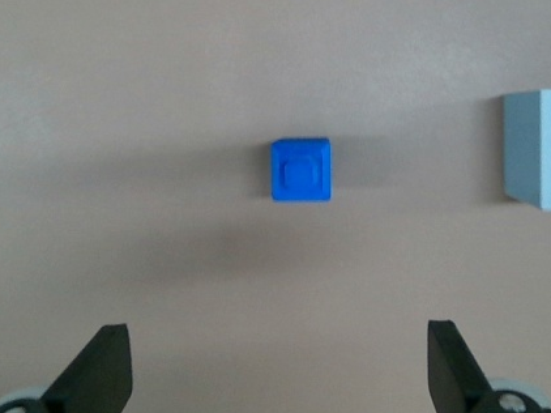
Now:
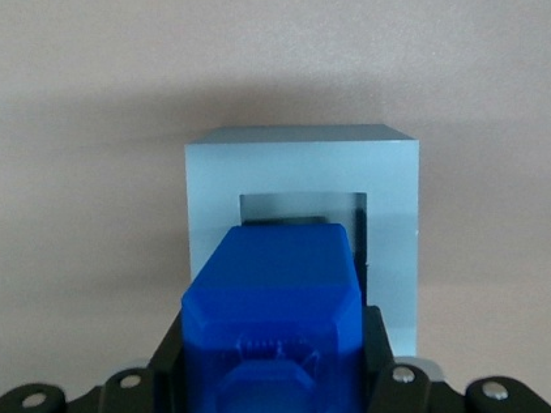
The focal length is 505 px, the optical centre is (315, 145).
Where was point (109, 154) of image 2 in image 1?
[438, 111]
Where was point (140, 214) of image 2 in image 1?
[455, 148]
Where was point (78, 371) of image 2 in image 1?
[412, 249]
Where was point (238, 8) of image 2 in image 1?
[518, 23]
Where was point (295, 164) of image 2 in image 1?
out of view
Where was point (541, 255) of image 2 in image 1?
out of view
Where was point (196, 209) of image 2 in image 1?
[546, 124]
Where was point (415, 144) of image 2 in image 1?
out of view
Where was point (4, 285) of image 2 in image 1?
[369, 193]
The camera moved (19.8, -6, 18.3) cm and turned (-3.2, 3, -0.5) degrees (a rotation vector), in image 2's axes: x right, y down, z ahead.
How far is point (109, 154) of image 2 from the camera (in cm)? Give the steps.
Same point in image 1: (438, 111)
Lens distortion: small
Without the rotation = (438, 111) rotated by (3.2, -3, 0.5) degrees = (411, 84)
Shift in x = 411 - 109 = 302 px
Pixels from centre = 411 - 315 = 96 px
Depth = (focal length * move right - pixels from centre * move ahead) / shift = (505 * 19.8 - 96 * 18.3) / 302 = (9999 - 1756.8) / 302 = 8242.2 / 302 = 27.3 cm
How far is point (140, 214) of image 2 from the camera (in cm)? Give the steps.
Same point in image 1: (455, 148)
Lens distortion: small
Without the rotation = (455, 148) rotated by (3.2, -3, 0.5) degrees = (427, 121)
Shift in x = 427 - 140 = 287 px
Pixels from centre = 427 - 315 = 112 px
Depth = (focal length * move right - pixels from centre * move ahead) / shift = (505 * 19.8 - 112 * 18.3) / 287 = (9999 - 2049.6) / 287 = 7949.4 / 287 = 27.7 cm
